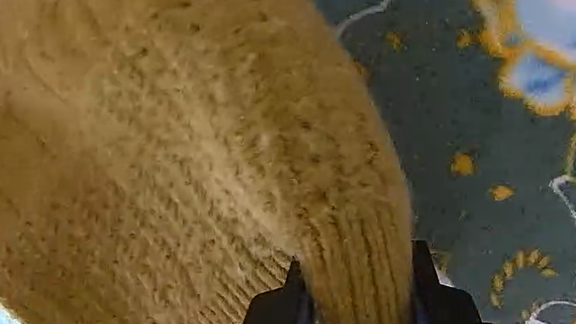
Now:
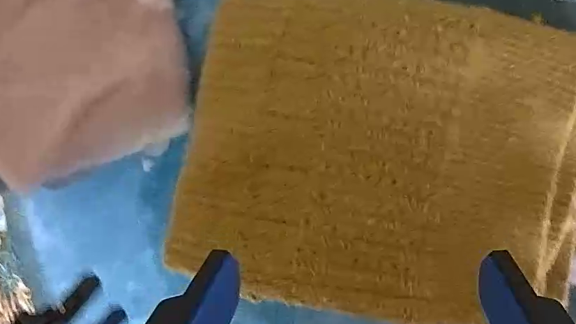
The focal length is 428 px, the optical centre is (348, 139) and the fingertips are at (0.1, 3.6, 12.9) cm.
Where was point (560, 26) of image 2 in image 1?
[519, 221]
